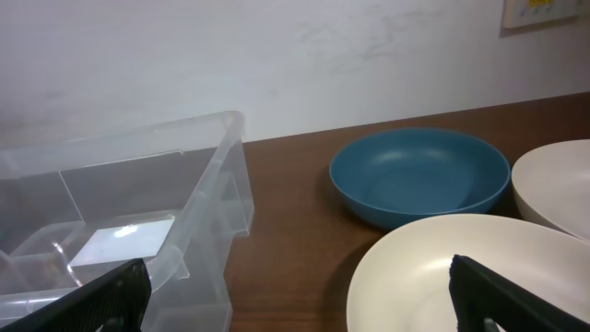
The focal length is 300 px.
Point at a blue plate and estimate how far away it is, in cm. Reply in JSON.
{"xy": [412, 174], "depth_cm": 42.2}
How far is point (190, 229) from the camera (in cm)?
20.6
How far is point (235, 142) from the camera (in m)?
0.340
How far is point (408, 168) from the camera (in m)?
0.438
